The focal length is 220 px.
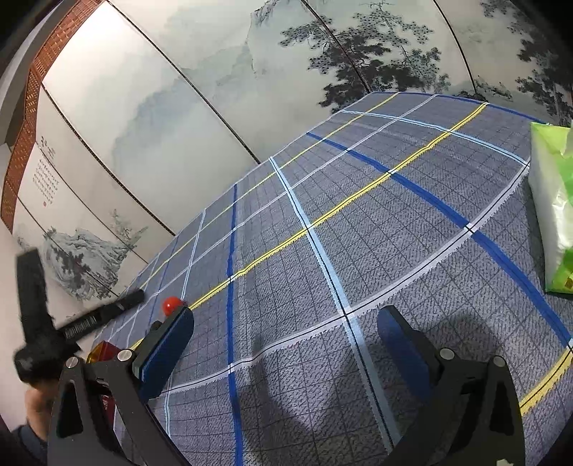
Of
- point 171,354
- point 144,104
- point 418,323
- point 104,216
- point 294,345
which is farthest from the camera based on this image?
point 104,216

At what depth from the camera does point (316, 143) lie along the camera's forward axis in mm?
378

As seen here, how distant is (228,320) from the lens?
0.646 ft

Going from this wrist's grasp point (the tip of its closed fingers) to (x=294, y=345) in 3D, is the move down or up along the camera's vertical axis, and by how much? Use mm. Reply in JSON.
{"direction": "down", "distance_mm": 33}

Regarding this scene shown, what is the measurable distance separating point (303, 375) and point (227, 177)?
2.680 ft

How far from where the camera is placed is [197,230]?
45.7 centimetres

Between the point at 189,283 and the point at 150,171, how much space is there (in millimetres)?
680

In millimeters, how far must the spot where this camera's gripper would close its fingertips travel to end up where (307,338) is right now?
31

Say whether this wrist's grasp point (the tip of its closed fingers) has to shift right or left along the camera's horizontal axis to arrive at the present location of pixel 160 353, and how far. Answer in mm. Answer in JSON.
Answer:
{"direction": "left", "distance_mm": 51}

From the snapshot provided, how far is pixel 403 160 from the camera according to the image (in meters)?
0.197

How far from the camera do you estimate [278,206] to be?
29.3 cm

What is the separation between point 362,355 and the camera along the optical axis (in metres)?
0.108

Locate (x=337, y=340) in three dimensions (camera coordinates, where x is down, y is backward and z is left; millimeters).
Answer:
(60, -124, -32)

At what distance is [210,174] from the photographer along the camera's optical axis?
80.0 centimetres

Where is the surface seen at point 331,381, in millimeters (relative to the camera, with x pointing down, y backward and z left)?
(79, -107, -26)

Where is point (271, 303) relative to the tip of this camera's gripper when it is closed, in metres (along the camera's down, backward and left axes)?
(0.014, -0.051, 0.013)

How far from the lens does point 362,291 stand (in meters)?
0.137

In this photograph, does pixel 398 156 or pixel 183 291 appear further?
pixel 183 291

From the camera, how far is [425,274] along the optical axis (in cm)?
11.5

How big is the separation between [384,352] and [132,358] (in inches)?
4.72

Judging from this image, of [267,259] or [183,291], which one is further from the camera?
[183,291]

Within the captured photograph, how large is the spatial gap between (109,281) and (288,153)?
1.584 metres

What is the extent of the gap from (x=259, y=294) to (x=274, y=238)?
71 mm

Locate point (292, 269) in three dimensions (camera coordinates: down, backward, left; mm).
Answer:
(23, -193, -6)

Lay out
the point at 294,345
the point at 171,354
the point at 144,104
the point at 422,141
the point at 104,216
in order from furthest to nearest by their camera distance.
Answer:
the point at 104,216 > the point at 144,104 > the point at 422,141 > the point at 294,345 > the point at 171,354

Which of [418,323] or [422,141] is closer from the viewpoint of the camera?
[418,323]

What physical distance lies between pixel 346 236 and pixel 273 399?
0.136 m
